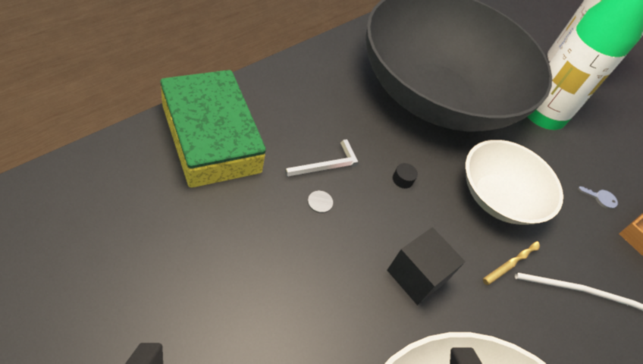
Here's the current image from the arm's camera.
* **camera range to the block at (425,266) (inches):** 14
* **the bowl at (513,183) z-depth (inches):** 19
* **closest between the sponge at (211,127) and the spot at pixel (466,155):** sponge at (211,127)
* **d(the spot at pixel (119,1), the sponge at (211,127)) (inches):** 64
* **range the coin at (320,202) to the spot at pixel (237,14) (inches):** 63
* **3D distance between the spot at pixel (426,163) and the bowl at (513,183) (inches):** 3
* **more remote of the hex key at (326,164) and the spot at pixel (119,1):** spot at pixel (119,1)
